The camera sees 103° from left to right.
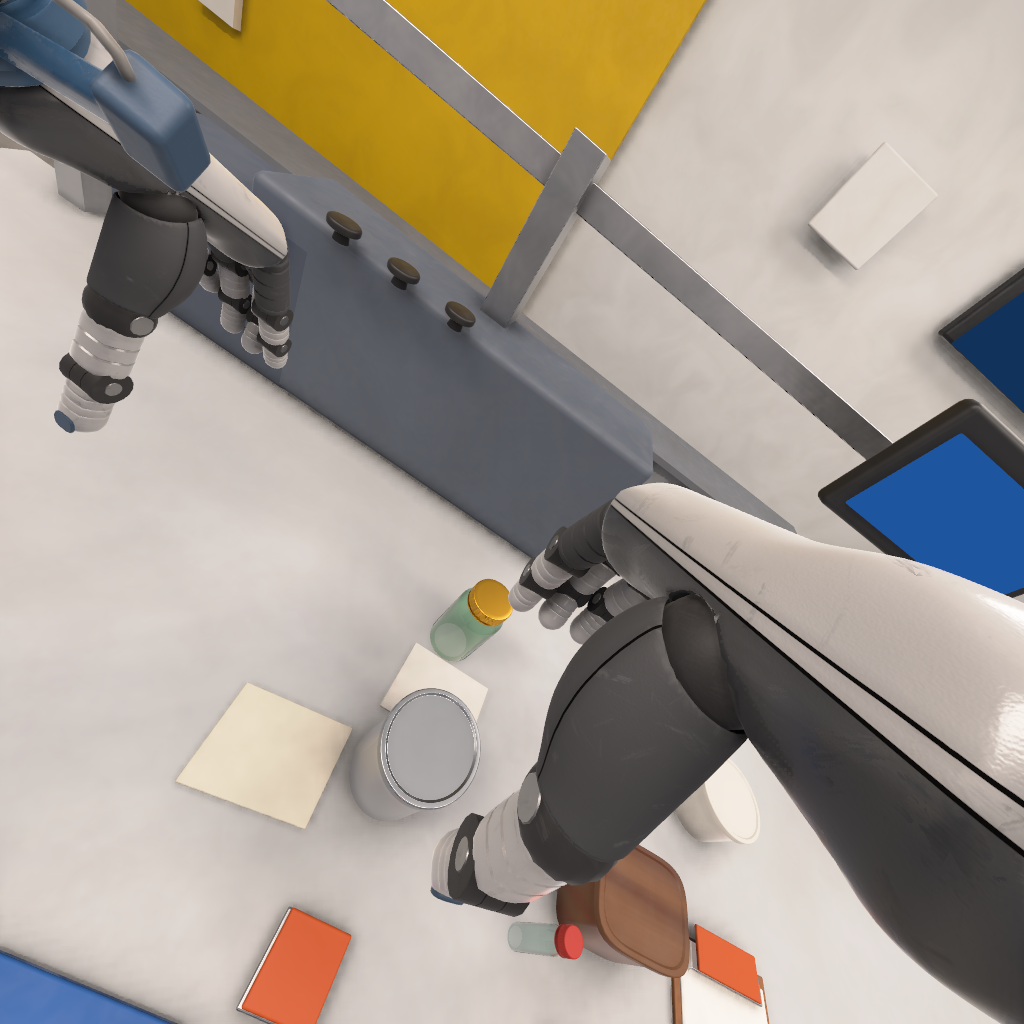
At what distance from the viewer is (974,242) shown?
2183mm

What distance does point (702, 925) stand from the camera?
1.779ft

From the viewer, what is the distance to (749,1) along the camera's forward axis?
75.82 inches

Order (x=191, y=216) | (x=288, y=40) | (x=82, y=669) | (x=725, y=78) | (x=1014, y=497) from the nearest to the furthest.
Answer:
(x=191, y=216), (x=82, y=669), (x=1014, y=497), (x=725, y=78), (x=288, y=40)

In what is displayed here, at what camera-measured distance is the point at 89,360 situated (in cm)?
23.7

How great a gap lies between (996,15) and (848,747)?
11.474ft

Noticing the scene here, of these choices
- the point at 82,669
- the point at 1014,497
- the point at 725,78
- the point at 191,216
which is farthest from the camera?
the point at 725,78

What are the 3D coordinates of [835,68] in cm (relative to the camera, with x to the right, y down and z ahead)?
(158.4, -217.2, 197.2)

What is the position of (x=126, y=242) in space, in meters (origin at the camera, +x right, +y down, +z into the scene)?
(-0.200, -0.140, 0.209)

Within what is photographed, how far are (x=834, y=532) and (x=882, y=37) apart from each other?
9.641 ft

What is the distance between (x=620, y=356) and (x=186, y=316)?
9.152ft

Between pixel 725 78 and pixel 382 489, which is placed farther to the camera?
pixel 725 78

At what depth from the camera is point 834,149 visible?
6.967 feet

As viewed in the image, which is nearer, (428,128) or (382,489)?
(382,489)

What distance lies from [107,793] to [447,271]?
29.96 inches

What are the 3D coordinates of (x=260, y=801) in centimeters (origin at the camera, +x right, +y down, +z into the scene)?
(-24.1, 27.7, 38.5)

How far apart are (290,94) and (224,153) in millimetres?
3020

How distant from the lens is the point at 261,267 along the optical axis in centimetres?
28.1

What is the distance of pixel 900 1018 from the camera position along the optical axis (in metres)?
0.618

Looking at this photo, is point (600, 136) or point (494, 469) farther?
point (600, 136)

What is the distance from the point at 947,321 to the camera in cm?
239.5

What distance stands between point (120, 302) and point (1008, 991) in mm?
371

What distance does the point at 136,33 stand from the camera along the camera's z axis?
1846 mm
